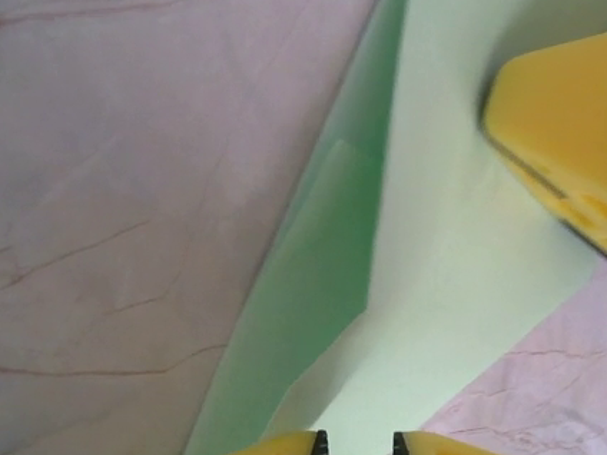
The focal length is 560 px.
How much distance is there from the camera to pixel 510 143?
0.339ft

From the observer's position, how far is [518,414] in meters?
0.16

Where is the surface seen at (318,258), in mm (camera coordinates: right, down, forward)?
(3, 5, 98)

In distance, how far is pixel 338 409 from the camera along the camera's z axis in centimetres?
11.2

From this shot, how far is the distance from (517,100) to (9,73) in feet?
0.27

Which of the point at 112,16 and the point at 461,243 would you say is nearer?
the point at 112,16

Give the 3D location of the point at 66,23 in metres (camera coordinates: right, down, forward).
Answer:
(-0.027, -0.023, 0.067)

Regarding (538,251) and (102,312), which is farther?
(538,251)

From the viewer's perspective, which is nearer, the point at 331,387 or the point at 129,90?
the point at 129,90

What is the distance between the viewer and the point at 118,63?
0.07 m

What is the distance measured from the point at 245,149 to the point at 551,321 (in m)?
0.11

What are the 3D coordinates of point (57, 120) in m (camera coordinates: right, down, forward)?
(-0.029, -0.013, 0.069)

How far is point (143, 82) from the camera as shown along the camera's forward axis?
2.89 inches

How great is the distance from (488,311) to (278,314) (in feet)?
0.20

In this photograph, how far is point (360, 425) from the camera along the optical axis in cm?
11.7

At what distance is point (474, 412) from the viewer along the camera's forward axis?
143mm

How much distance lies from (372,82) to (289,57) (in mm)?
17

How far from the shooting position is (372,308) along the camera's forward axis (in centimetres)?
10.9

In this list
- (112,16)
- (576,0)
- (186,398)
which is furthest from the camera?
(576,0)

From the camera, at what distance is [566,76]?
96 millimetres

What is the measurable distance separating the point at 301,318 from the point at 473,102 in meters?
0.05

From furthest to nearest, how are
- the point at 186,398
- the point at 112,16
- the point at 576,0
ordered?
the point at 576,0 → the point at 186,398 → the point at 112,16
